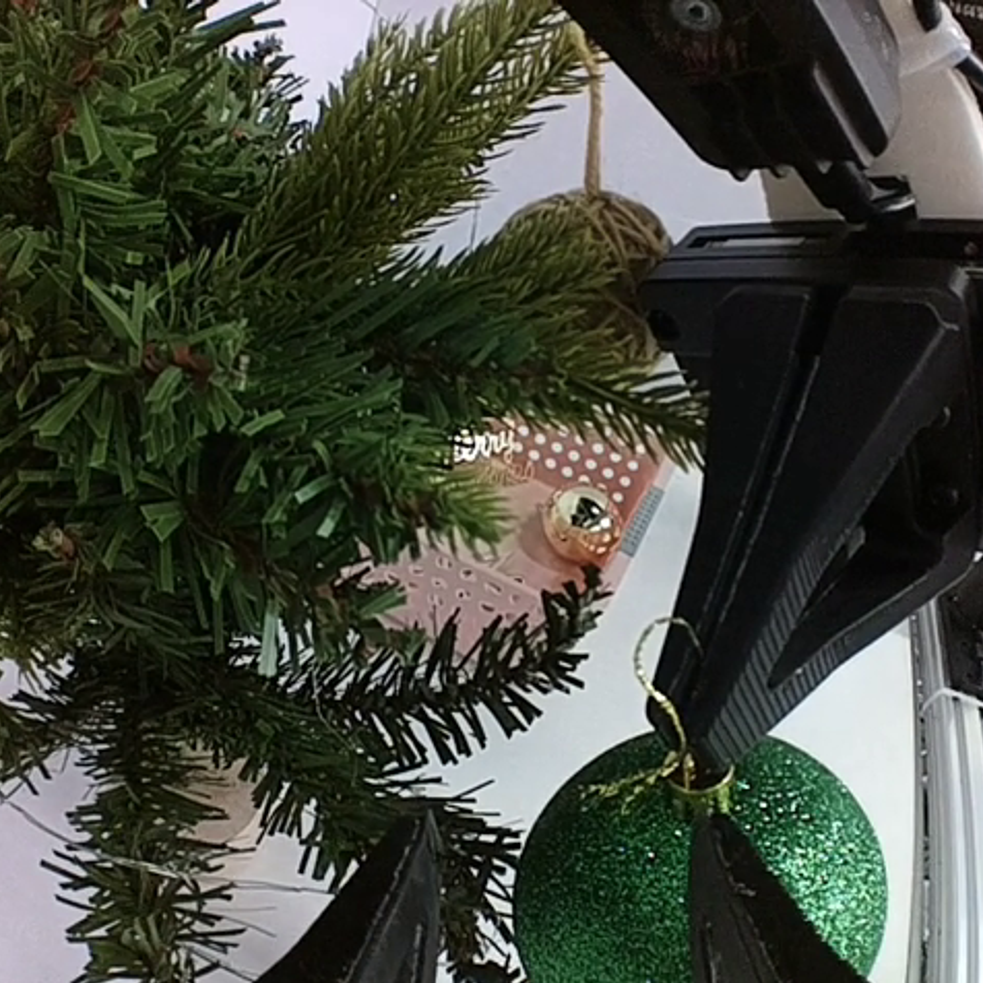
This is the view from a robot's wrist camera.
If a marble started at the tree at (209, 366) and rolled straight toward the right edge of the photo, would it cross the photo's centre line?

yes

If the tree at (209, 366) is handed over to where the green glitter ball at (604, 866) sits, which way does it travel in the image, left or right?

right

